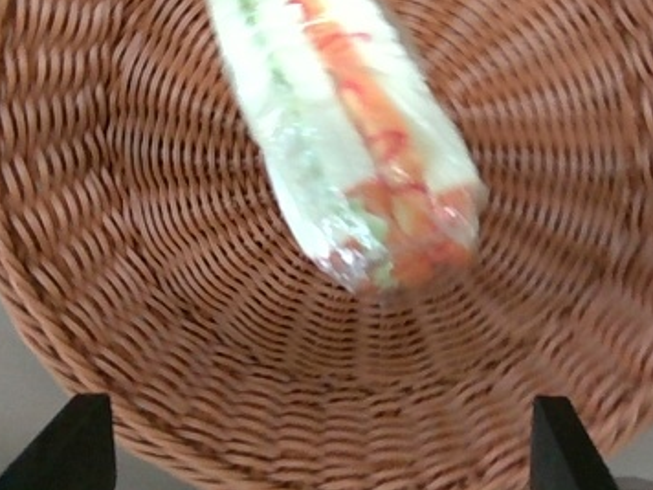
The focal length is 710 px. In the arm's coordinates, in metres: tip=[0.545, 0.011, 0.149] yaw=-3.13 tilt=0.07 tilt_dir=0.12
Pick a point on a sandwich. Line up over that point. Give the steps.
Sandwich: at (340, 123)
Going straight down, the gripper lands at: (359, 298)
Offset right in the picture ≈ -0.004 m
Offset up in the picture ≈ 0.059 m
Picture right, in the arm's axes = (cos(yaw), sin(yaw)) = (cos(-3.13), sin(-3.13)) = (-1.000, -0.012)
Picture up, in the arm's axes = (-sin(yaw), cos(yaw)) = (0.012, -1.000)
Move = offset right × picture right + offset up × picture up = -0.004 × (-1.000, -0.012) + 0.059 × (0.012, -1.000) = (0.005, -0.059) m
Goal = tip + move = (0.545, 0.011) + (0.005, -0.059) = (0.550, -0.048) m
Distance to move = √(0.005² + (-0.059)²) = 0.059 m
Lined up before the move (within 0.02 m)? 0.059 ≥ 0.02, so no
